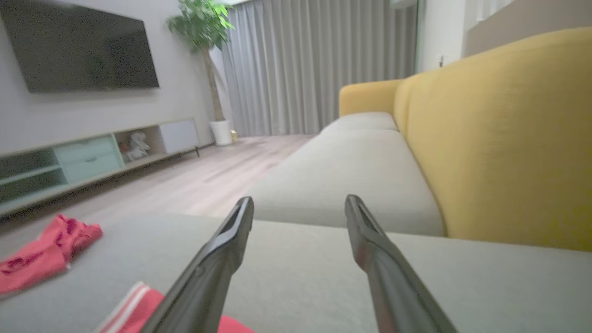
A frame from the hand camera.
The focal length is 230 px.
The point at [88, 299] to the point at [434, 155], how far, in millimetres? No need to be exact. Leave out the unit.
829
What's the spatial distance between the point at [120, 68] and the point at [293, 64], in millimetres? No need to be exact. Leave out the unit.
2310
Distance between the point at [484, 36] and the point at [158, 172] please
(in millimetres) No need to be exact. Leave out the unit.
2799
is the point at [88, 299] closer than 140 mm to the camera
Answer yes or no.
No.
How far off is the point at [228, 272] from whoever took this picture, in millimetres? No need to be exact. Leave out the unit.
78
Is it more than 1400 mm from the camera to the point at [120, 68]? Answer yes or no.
Yes.
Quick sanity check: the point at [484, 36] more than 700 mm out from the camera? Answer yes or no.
Yes.
